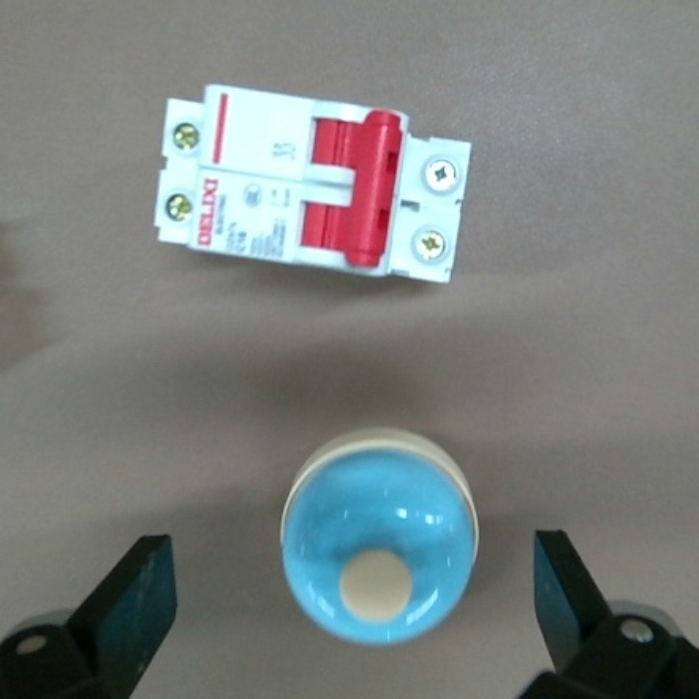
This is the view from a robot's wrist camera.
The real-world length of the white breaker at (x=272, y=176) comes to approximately 7.5 cm.
